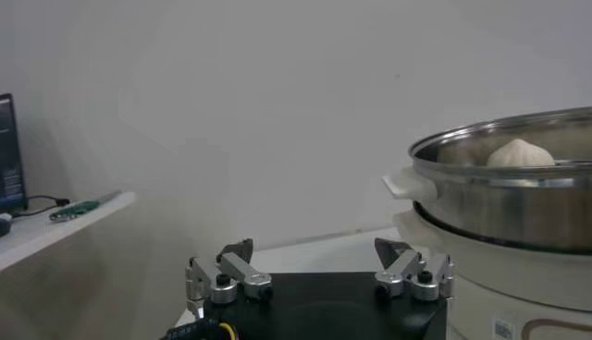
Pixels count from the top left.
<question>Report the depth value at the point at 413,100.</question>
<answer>I'd estimate 63.3 cm.</answer>
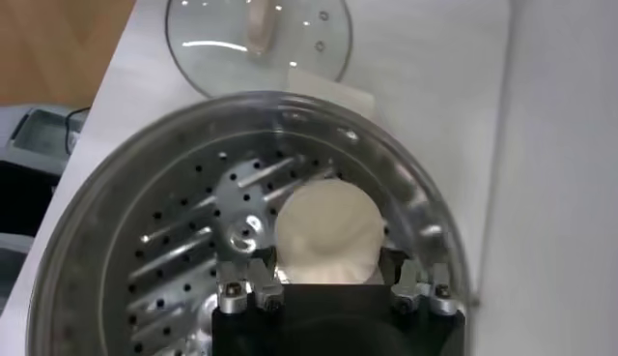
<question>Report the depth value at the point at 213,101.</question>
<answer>I'd estimate 23.4 cm.</answer>
